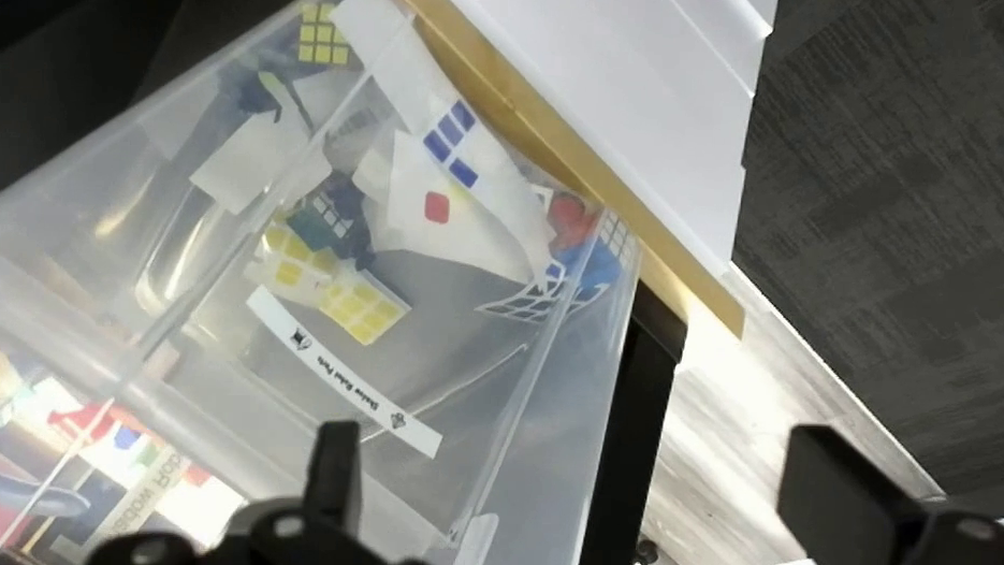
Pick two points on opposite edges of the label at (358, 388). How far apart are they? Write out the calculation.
Physical span ≈ 9.3 cm
Endpoints: (249, 297), (436, 454)
Span in the image = √((436 - 249)² + (454 - 297)²) = 244 px
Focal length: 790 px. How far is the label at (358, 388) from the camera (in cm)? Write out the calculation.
Depth = focal length · physical span / span in the image = 790 · 9.3 / 244 = 30.1 cm
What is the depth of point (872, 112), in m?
1.275
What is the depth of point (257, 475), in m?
0.231
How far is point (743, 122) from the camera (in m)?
0.718
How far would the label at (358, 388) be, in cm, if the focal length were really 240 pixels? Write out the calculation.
Depth = focal length · physical span / span in the image = 240 · 9.3 / 244 = 9.1 cm
